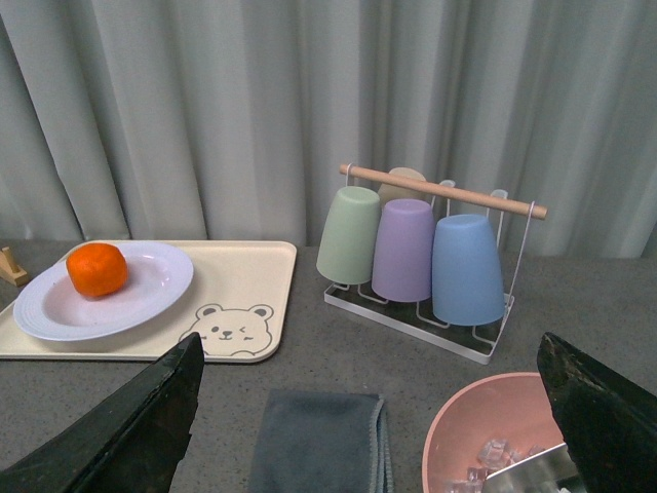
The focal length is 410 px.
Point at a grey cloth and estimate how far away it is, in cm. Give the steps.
Pixel: (320, 443)
Edge pixels: (257, 440), (387, 440)
Span in pixels = 387 - 257 = 130 px
Actual span: about 12.2 cm
Distance from the camera = focal length * actual span / span in pixels = 410 * 12.2 / 130 = 38.5 cm
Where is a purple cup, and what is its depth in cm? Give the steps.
Pixel: (402, 250)
Edge pixels: (400, 301), (406, 198)
Span in pixels = sqrt((406 - 400)^2 + (301 - 198)^2) = 103 px
Actual span: about 11.9 cm
Distance from the camera = focal length * actual span / span in pixels = 410 * 11.9 / 103 = 47.4 cm
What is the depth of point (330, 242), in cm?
51.1
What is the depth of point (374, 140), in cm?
65.6
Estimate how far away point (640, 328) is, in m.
0.525
